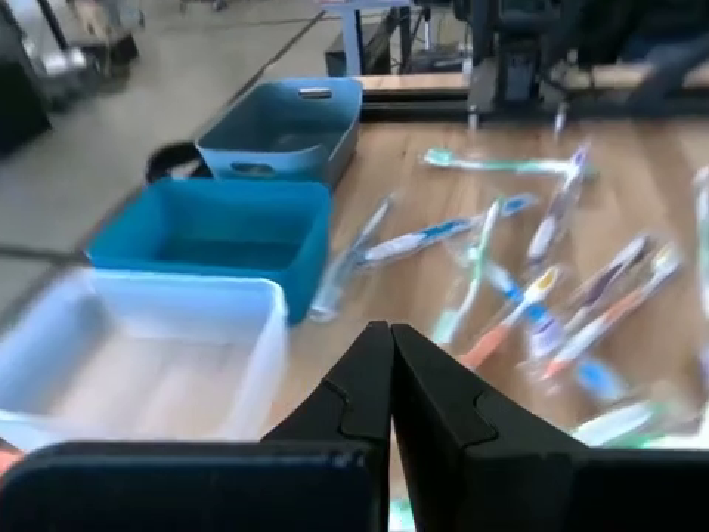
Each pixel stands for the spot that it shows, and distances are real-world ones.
Input: how far away is the spot at (191, 67) from the spot at (706, 198)
Output: roughly 4.26 m
Input: How far into the scene is the spot at (706, 198), counting from the camera?
Output: 0.47 m from the camera.
Input: The spot at (138, 56) — depth?
Output: Roughly 4.47 m.
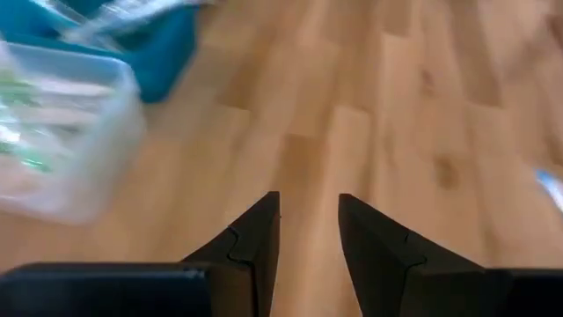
Input: how far away is the spot at (185, 41) from the spot at (116, 253)
Output: roughly 0.22 m
Input: How far into the scene is the spot at (288, 33), counting from the camera?
Output: 0.38 m from the camera.
Input: The spot at (478, 215) — depth?
Output: Roughly 0.24 m.
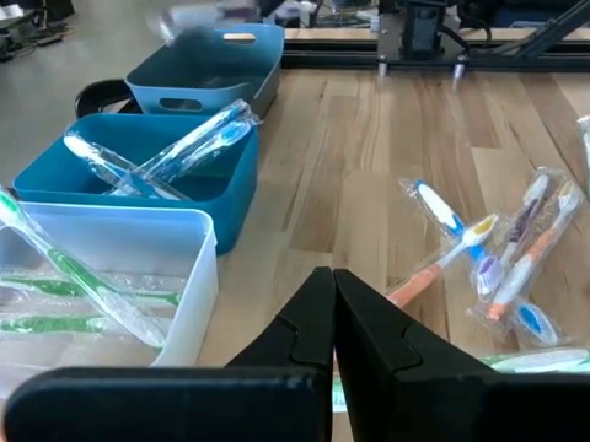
Input: how far away is the spot at (214, 161) from the spot at (176, 364)
Output: roughly 0.23 m
Input: How far into the scene is the spot at (63, 125), counting from the camera?
Output: 2.40 m from the camera.
Input: The spot at (102, 124) — depth?
Output: Roughly 0.40 m.
